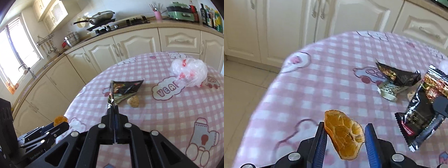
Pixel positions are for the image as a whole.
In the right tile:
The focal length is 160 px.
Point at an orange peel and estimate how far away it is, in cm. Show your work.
Location: (343, 138)
Opposite edges: (333, 109), (357, 155)
Span in pixels = √((357 - 333)² + (155 - 109)²) = 52 px
Physical span ≈ 4.0 cm
Distance from the camera = focal length · physical span / span in pixels = 160 · 4.0 / 52 = 12.3 cm
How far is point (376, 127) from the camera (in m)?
0.197
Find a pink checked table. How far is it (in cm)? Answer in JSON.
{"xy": [334, 80], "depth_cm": 23.7}
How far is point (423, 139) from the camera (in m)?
0.172
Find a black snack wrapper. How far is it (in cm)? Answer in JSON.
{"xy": [427, 110], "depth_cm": 17.4}
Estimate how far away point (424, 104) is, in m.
0.177
